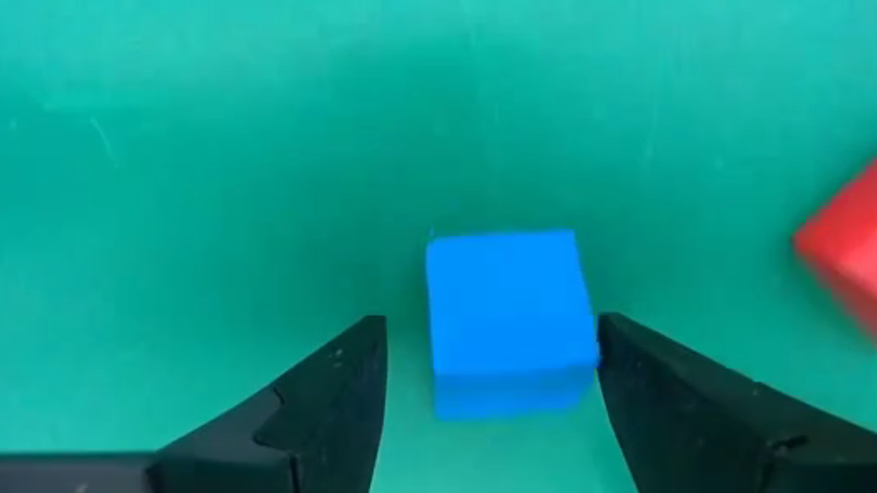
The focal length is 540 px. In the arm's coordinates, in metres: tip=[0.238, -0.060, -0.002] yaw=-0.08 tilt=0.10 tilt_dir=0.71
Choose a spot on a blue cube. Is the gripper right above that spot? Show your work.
Blue cube: at (509, 324)
Where the gripper would land: (487, 341)
Error right in the image ≈ 0.001 m
Error up in the image ≈ 0.010 m
Image right, in the arm's axes = (cos(yaw), sin(yaw)) = (cos(-0.08), sin(-0.08)) = (0.997, -0.080)
Image up, in the arm's axes = (-sin(yaw), cos(yaw)) = (0.080, 0.997)
Move = error right · image right + error up · image up = 0.001 · (0.997, -0.080) + 0.010 · (0.080, 0.997) = (0.002, 0.010) m
Target = tip + move = (0.238, -0.060) + (0.002, 0.010) = (0.240, -0.050) m
Distance to move = √(0.002² + 0.010²) = 0.010 m
Lined up (within 0.02 m)? 0.010 < 0.02, so yes
